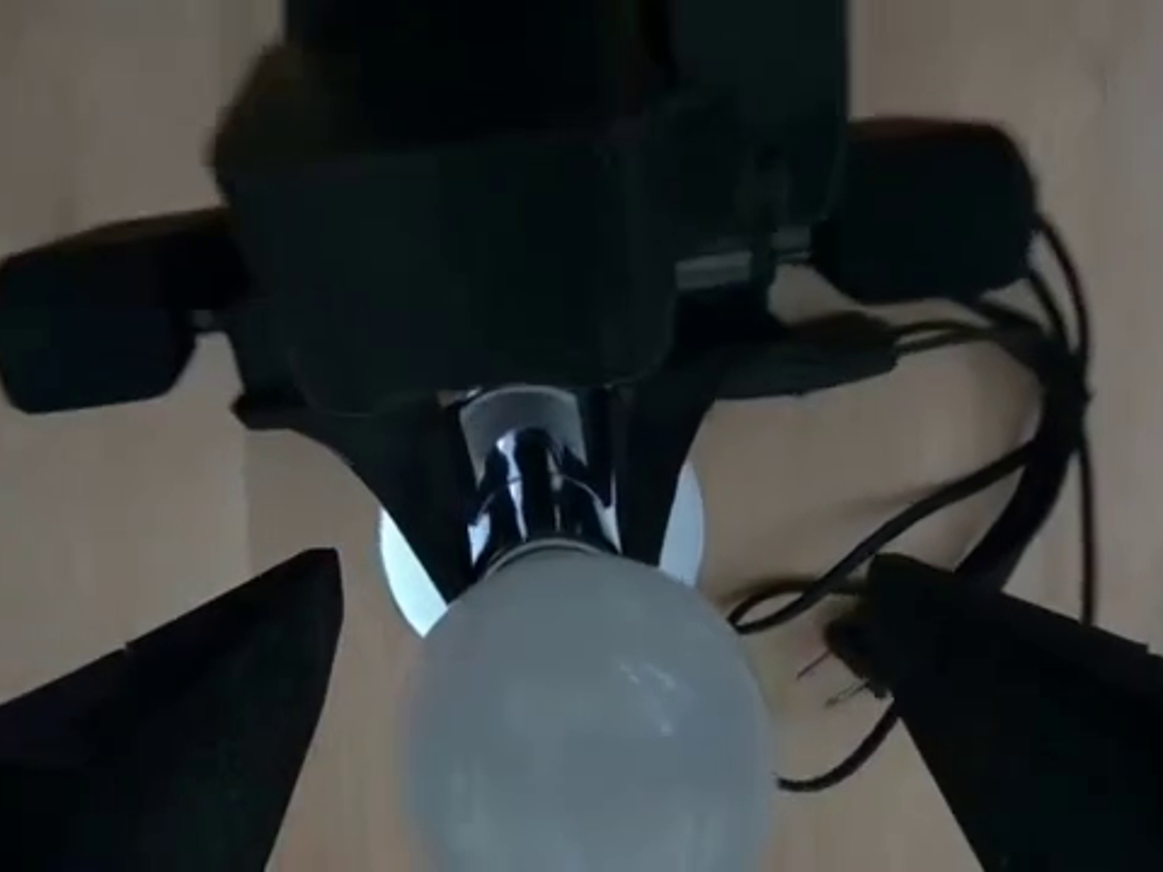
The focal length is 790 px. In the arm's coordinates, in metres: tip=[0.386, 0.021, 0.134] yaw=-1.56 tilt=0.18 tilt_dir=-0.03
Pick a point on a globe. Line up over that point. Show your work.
Globe: pixel (585, 703)
Going straight down, the gripper lands at: (608, 575)
Gap right in the image ≈ -0.003 m
Gap up in the image ≈ -0.014 m
Image right, in the arm's axes = (cos(yaw), sin(yaw)) = (cos(-1.56), sin(-1.56)) = (0.011, -1.000)
Image up, in the arm's axes = (-sin(yaw), cos(yaw)) = (1.000, 0.011)
Move = gap right * image right + gap up * image up = -0.003 * (0.011, -1.000) + (-0.014) * (1.000, 0.011) = (-0.014, 0.003) m
Target = tip + move = (0.386, 0.021) + (-0.014, 0.003) = (0.372, 0.024) m
Length of the move = sqrt((-0.014)^2 + 0.003^2) = 0.014 m
Lined up to begin with (within 0.02 m)? 0.014 < 0.02, so yes
